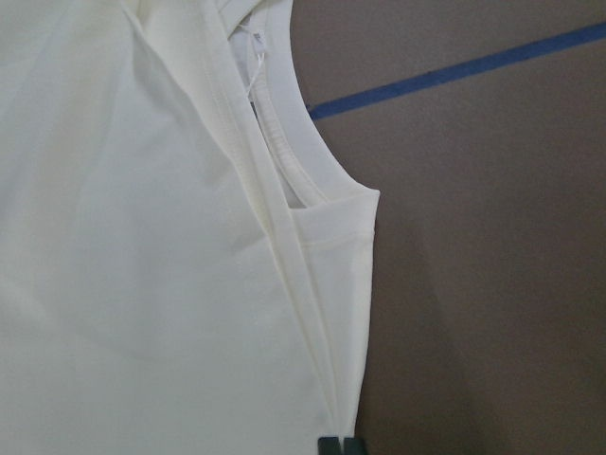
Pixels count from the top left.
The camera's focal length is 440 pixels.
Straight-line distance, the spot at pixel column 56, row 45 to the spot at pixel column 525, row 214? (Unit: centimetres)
31.1 centimetres

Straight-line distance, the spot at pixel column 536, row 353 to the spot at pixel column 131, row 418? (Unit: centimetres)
18.6 centimetres

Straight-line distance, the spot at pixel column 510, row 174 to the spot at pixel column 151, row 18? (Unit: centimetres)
24.5 centimetres

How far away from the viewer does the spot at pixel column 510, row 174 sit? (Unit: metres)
0.219 metres

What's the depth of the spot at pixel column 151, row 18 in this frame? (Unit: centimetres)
29.2 centimetres

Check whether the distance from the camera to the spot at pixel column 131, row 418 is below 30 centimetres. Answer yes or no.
yes

